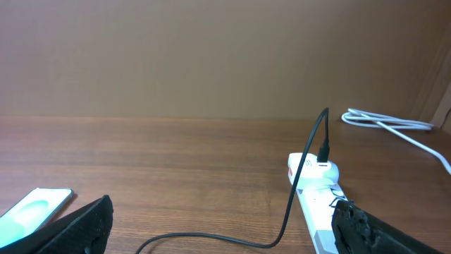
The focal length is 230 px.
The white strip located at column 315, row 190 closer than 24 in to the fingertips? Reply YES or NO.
YES
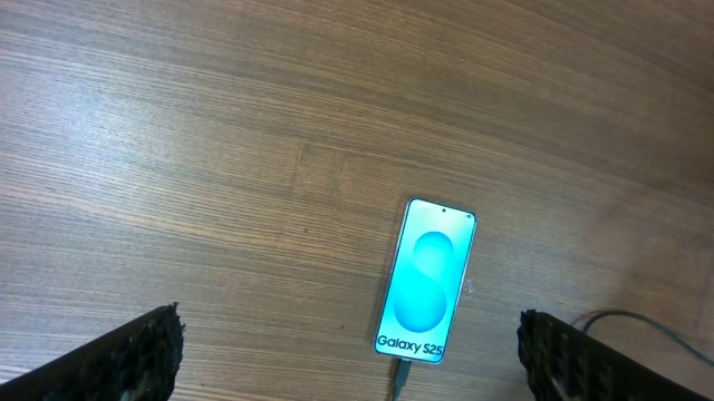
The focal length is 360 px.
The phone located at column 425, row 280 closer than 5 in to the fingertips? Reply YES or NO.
NO
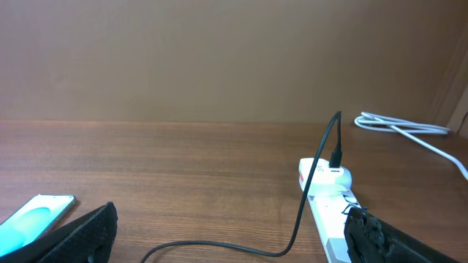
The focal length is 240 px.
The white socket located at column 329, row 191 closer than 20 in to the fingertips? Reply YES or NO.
YES
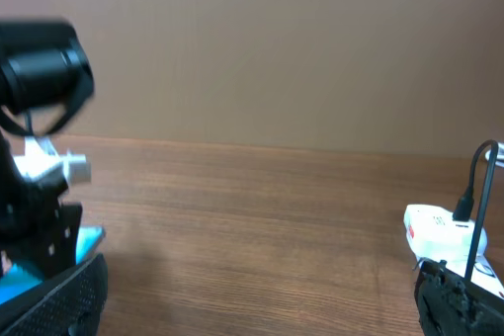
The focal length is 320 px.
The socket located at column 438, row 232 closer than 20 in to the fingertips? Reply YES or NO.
YES
